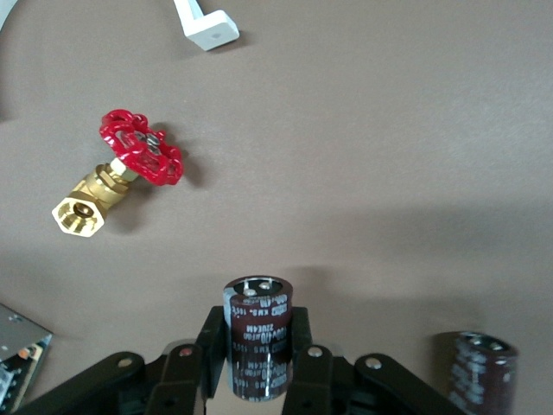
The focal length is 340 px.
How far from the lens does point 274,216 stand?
0.694 ft

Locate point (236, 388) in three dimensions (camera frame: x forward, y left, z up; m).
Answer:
(0.141, 0.018, -0.075)

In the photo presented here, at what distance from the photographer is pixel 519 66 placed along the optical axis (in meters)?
0.193

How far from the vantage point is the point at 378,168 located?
0.203m

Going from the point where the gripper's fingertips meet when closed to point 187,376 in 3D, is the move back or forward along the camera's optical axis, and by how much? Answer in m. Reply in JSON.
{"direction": "back", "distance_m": 0.063}

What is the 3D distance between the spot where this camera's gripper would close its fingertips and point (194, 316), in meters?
0.072

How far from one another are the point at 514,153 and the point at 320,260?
0.429 feet

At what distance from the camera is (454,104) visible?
0.197 meters

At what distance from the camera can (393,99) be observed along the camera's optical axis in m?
0.201

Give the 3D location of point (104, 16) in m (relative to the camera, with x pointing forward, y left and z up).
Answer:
(0.218, 0.115, 0.128)

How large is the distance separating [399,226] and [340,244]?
0.037 meters

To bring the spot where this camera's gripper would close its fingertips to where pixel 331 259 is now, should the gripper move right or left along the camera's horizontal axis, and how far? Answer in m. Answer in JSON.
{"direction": "right", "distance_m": 0.043}

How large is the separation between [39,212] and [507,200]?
0.303 m

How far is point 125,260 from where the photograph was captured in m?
0.224

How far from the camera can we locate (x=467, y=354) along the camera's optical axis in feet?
0.597

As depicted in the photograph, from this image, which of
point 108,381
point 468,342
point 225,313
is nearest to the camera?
point 108,381

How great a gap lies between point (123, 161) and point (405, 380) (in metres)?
0.158

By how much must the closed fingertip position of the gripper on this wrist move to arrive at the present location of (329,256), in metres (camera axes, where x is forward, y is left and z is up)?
(0.045, -0.042, 0.034)

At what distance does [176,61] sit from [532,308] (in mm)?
266

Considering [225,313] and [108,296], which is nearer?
[225,313]

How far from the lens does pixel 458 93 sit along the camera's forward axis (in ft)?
0.646

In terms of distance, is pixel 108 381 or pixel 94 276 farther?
pixel 94 276

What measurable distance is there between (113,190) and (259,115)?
98 mm

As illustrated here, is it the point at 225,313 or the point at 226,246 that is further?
the point at 226,246

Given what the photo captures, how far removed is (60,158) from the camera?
226 mm

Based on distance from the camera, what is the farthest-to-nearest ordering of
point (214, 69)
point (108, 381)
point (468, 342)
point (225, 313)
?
point (214, 69) → point (468, 342) → point (225, 313) → point (108, 381)

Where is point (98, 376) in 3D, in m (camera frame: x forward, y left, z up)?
(0.102, 0.056, -0.051)
